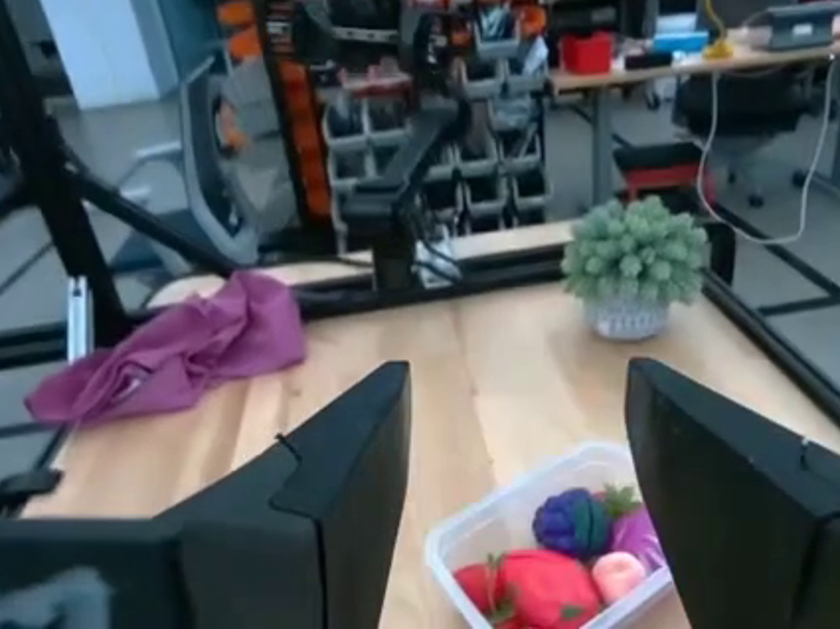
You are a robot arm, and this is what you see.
Input: offset fingertips→the produce at (562, 554), gripper frame, all three axes
Answer in m.
Output: right: 0.060, down: 0.265, forward: 0.234
